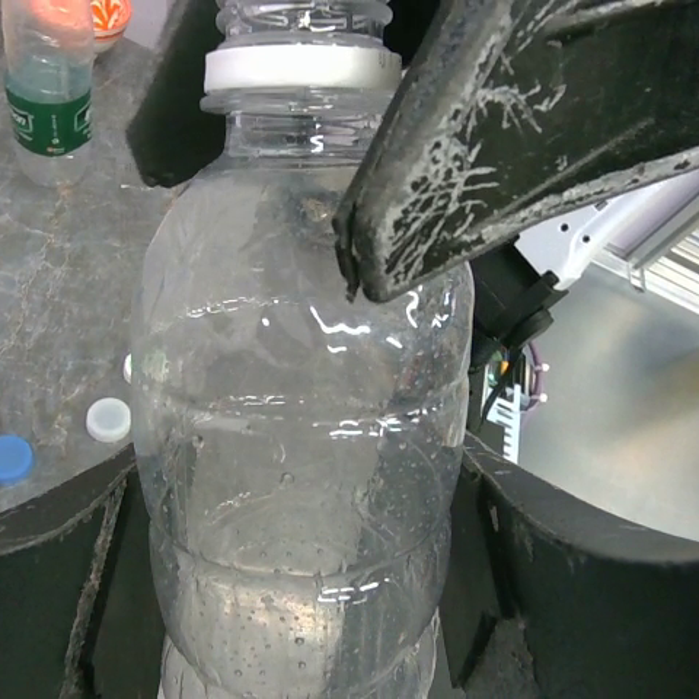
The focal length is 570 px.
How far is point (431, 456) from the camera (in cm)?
8.8
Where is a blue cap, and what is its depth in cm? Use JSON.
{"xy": [6, 459], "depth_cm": 38.6}
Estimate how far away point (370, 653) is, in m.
0.091
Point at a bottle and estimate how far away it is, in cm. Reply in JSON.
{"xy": [300, 411], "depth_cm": 7.9}
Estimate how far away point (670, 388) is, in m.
0.677
